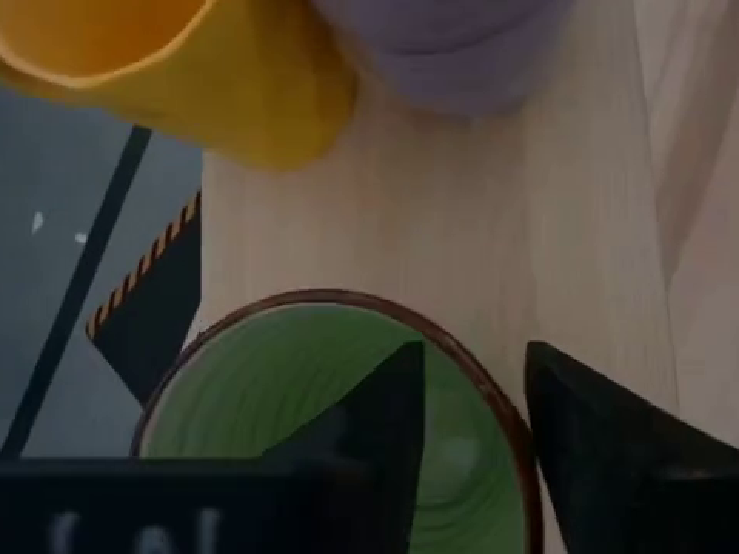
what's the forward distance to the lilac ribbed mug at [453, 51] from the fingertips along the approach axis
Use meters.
0.049 m
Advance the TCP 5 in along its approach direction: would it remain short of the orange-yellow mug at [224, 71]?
no
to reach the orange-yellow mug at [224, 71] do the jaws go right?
no
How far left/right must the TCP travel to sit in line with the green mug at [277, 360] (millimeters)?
left: 46 mm
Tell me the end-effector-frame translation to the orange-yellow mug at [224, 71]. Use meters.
left: 0.069 m, up: 0.063 m and forward: 0.051 m
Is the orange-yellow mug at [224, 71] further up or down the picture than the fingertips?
up
